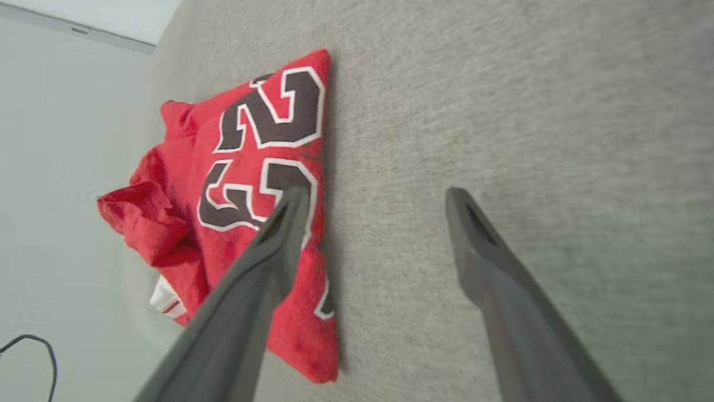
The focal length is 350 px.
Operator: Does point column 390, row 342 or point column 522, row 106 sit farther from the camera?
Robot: Point column 390, row 342, I'd say.
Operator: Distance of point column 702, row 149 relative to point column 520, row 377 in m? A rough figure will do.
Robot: 0.07 meters or so.
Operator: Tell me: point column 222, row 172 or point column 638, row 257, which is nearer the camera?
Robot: Point column 638, row 257 is the nearer one.
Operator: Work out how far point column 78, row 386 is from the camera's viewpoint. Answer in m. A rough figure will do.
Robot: The depth is 0.80 meters.
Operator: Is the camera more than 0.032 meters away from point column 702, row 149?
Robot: Yes
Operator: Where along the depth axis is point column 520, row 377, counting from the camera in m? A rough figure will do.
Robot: Estimated at 0.06 meters.
